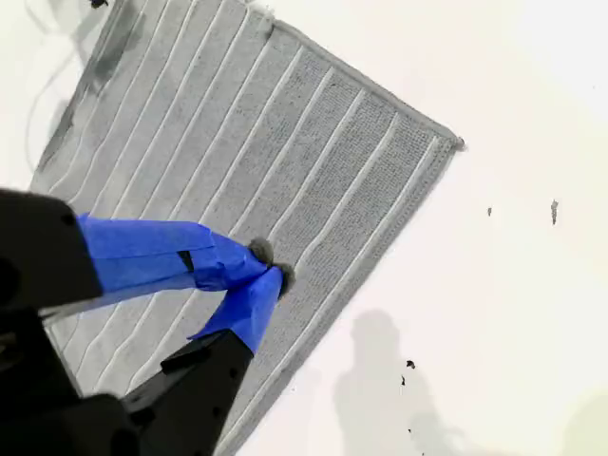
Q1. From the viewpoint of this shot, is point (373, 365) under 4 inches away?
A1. no

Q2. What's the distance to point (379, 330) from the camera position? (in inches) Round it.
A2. 8 inches from the camera.

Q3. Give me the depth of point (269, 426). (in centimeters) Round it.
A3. It's about 22 centimeters away.

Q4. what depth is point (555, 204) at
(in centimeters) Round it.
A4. It's about 17 centimeters away.

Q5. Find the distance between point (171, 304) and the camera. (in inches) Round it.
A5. Roughly 10 inches.

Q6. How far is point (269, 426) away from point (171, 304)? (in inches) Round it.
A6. The distance is about 4 inches.

